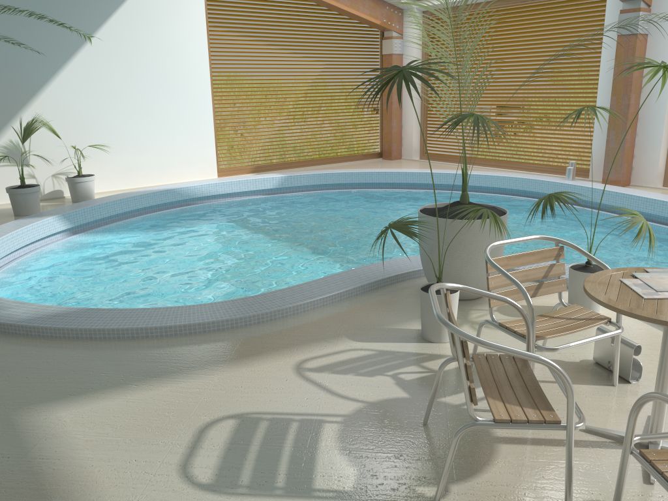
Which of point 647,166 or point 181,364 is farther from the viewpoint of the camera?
point 647,166

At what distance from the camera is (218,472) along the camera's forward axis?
243cm

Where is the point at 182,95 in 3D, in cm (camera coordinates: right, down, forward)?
(-254, -260, 970)

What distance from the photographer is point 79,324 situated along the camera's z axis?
150 inches

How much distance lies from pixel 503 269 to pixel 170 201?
7129mm

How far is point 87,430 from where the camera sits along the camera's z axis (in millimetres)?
2755

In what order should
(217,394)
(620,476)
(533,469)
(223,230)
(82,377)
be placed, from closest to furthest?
(620,476)
(533,469)
(217,394)
(82,377)
(223,230)

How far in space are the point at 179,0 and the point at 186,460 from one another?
28.4 feet

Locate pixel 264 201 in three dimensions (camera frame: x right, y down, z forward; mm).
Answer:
(-1155, -808, 9616)

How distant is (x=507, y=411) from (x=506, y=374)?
317mm

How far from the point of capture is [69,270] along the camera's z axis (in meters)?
6.12

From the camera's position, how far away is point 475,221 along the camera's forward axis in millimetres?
4017

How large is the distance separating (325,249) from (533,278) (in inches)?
148

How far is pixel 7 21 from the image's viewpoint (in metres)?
7.97

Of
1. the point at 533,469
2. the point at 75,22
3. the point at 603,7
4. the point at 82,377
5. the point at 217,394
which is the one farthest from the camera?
the point at 603,7

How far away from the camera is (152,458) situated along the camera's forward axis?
8.32 ft

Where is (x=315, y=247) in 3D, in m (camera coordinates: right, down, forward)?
(-0.22, -0.03, 6.80)

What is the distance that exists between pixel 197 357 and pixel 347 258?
122 inches

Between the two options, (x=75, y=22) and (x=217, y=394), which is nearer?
(x=217, y=394)

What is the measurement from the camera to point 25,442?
2672 millimetres

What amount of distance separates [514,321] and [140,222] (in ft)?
21.3

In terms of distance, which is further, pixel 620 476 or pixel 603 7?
pixel 603 7

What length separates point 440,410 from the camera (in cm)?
286
